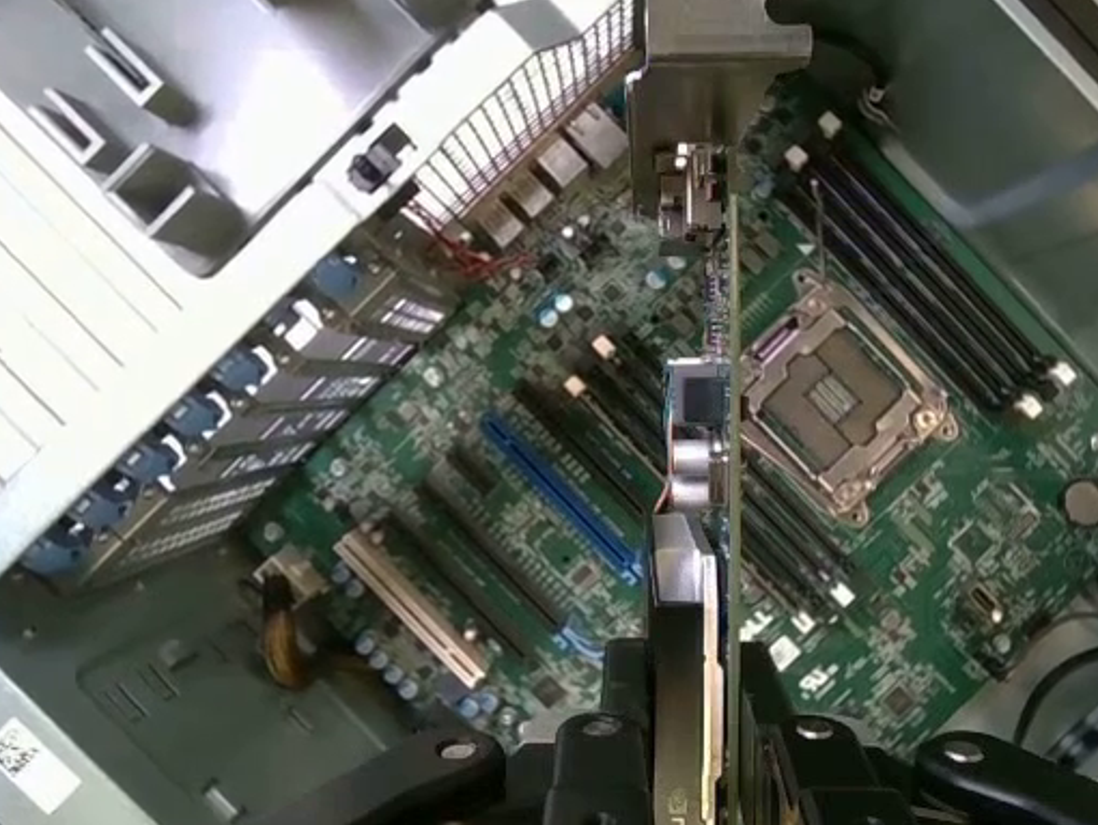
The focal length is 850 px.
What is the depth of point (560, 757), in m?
0.107
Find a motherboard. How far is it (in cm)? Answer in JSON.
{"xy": [939, 487], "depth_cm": 37.8}
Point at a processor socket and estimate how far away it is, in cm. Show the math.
Location: (845, 406)
Endpoints: (766, 334), (895, 464)
Size in pixels = √((895 − 766)² + (464 − 334)²) = 183 px
Actual size ≈ 8.1 cm
Depth = focal length × actual size / size in pixels = 850 × 8.1 / 183 = 37.6 cm
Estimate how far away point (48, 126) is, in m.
0.364
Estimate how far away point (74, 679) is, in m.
0.250
